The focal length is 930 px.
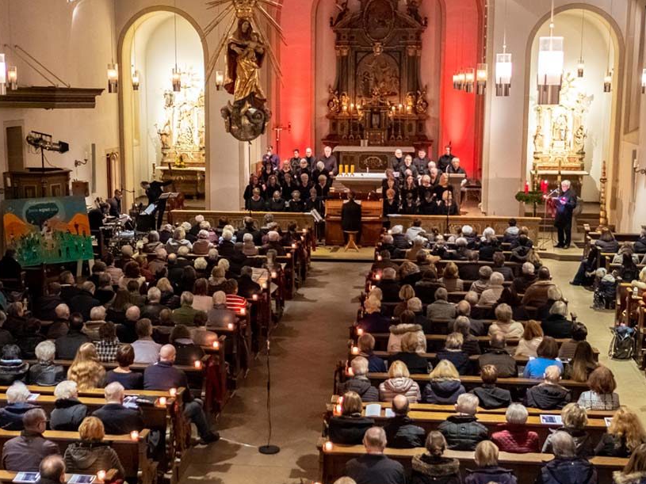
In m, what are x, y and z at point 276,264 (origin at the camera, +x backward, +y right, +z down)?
(-15.62, -0.78, 0.39)

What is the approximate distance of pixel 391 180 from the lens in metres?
21.2

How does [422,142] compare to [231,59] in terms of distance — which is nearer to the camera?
[231,59]

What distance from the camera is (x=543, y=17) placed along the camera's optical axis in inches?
899

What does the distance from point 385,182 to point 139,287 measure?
31.5 ft

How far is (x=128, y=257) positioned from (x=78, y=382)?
6315mm

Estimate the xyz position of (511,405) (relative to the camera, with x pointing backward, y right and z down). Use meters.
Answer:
(-7.95, 1.62, 1.41)

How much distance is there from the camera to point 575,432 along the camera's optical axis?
7.81 meters

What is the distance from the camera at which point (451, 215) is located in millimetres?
20982

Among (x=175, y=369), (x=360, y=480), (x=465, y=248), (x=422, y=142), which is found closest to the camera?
(x=360, y=480)

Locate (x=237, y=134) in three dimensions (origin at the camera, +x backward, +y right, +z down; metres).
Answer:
(-12.66, -1.16, -1.46)

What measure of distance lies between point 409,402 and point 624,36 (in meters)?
16.2

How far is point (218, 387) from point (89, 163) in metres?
12.7

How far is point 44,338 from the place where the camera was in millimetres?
10649

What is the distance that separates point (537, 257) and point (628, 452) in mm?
8389

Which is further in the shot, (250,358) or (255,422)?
(250,358)

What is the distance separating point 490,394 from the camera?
8.82m

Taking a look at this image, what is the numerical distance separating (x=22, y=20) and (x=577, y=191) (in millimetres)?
14717

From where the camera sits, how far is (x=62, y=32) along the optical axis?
20.2 metres

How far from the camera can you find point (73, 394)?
8.28m

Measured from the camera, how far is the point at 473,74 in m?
22.8

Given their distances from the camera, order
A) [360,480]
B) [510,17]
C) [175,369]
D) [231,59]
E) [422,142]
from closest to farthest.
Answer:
1. [360,480]
2. [175,369]
3. [231,59]
4. [510,17]
5. [422,142]

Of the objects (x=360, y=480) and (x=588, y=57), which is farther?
(x=588, y=57)
